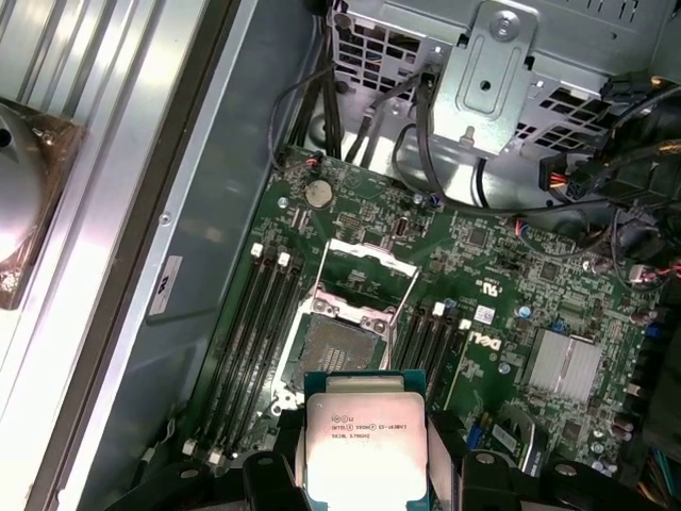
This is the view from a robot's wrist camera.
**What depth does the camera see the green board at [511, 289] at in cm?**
31.2

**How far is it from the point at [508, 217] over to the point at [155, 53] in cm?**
31.4

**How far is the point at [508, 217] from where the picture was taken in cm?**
31.4

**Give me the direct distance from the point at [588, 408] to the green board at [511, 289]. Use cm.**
10.3

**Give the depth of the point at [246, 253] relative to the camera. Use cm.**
31.2

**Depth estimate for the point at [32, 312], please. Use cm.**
34.0

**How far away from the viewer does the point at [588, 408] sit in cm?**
30.5

